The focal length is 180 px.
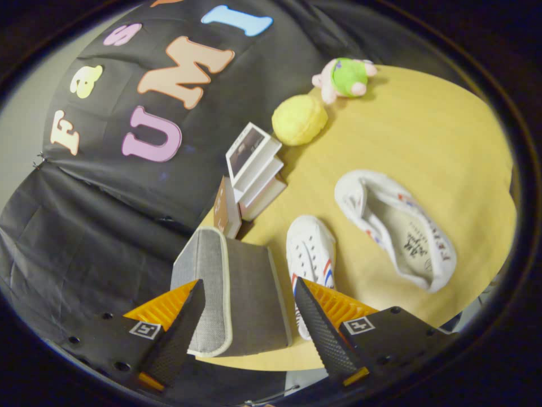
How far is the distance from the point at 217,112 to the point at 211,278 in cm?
81.5

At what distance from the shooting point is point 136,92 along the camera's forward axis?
0.553m

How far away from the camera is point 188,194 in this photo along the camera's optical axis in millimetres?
1011

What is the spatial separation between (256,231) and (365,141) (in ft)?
1.240

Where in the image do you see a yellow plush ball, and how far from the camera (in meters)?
(299, 120), 0.427 meters

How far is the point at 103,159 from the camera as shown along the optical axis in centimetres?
72.4

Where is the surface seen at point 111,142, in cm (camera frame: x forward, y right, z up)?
(68.9, -87.0, 41.3)

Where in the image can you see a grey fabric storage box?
(232, 288)

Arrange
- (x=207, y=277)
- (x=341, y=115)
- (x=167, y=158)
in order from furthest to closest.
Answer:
(x=167, y=158)
(x=341, y=115)
(x=207, y=277)

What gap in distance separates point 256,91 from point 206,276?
2.754 feet

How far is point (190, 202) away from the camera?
104.7 centimetres

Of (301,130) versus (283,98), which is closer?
(301,130)

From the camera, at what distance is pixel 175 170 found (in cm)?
90.8

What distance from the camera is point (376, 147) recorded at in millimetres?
318

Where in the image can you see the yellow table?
[411,141]

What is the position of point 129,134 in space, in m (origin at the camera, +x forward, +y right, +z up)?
(0.706, -0.733, 0.435)

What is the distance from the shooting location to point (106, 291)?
19.16 inches

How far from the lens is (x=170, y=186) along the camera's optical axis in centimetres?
95.6

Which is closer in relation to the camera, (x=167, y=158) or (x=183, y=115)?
(x=183, y=115)

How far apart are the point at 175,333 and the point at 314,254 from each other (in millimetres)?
222
